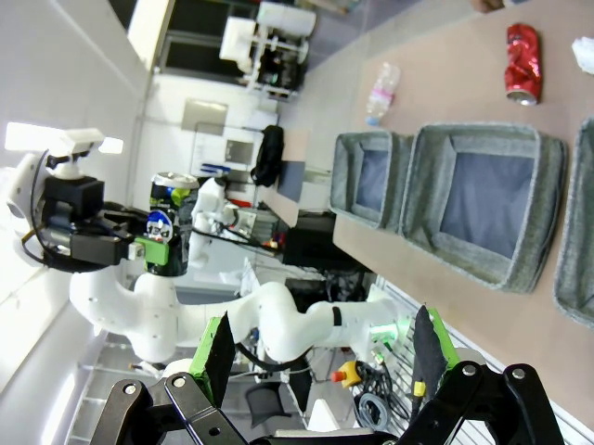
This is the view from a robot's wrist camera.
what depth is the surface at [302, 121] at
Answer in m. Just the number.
4.79
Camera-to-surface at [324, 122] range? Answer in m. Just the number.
3.87
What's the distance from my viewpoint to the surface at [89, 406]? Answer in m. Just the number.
2.60
